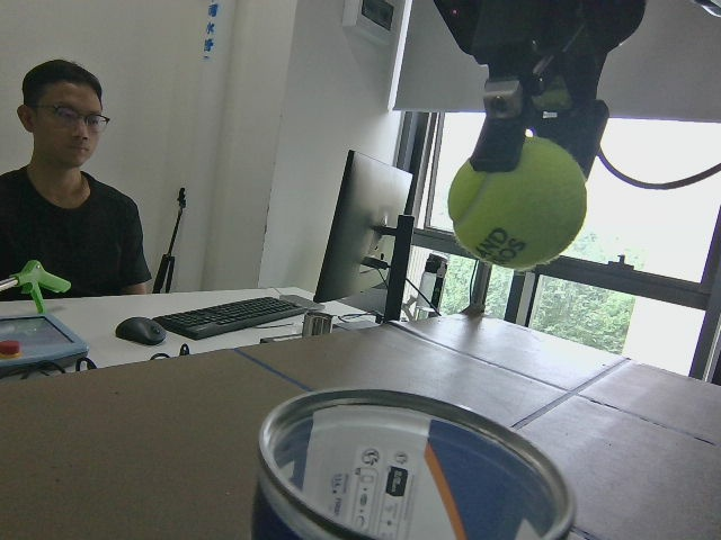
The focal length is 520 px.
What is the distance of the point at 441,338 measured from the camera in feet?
3.569

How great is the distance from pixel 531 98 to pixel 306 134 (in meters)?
2.358

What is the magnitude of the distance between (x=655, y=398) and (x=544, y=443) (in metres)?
0.394

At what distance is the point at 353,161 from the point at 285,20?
1630 mm

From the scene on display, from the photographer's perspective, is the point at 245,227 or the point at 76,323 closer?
the point at 76,323

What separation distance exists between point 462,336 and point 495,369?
7.73 inches

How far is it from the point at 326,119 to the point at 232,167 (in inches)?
20.44

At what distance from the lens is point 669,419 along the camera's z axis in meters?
0.828

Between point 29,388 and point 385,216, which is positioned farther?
point 385,216

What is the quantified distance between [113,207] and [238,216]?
108.6 centimetres

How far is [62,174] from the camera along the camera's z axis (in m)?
1.354

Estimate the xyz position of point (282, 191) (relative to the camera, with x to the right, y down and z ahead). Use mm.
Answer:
(-375, -387, 2491)

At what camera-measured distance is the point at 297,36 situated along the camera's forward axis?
236.4 cm

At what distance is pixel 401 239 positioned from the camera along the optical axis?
127.5cm

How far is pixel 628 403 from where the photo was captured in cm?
86.8

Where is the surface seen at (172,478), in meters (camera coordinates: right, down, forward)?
(-0.163, 0.179, 0.455)

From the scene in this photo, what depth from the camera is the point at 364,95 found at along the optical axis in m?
2.798

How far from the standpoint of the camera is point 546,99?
0.294 meters

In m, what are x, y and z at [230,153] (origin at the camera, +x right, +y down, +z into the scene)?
(-0.639, -0.586, 2.566)

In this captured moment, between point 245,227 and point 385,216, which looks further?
point 245,227

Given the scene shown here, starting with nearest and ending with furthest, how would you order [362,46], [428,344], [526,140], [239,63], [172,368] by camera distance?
1. [526,140]
2. [172,368]
3. [428,344]
4. [239,63]
5. [362,46]

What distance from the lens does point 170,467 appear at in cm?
47.2

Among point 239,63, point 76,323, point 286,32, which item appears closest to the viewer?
point 76,323
